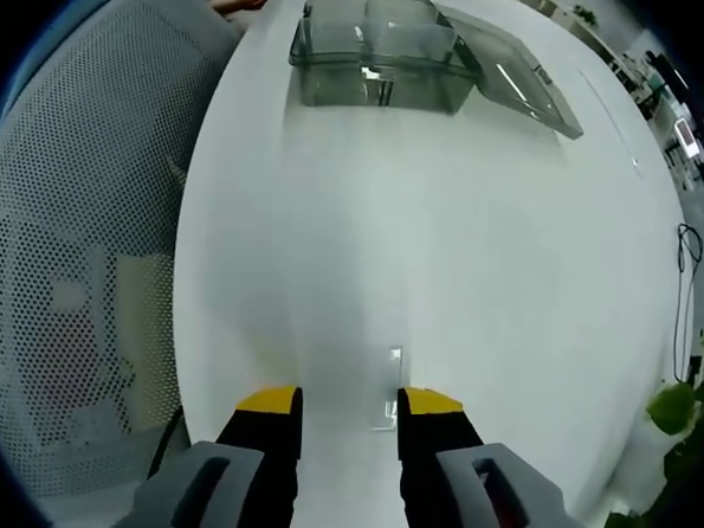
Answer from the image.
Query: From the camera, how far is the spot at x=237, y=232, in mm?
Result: Somewhere near 130 mm.
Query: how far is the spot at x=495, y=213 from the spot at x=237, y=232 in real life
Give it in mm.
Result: It's about 154 mm.
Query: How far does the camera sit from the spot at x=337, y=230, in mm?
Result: 131 mm from the camera.
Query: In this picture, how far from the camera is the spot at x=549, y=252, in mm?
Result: 133 mm or so.
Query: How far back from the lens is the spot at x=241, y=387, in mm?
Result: I'd say 115 mm.
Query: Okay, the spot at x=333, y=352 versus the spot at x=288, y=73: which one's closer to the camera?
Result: The closer one is the spot at x=333, y=352.
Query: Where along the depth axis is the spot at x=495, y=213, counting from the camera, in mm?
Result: Approximately 136 mm.
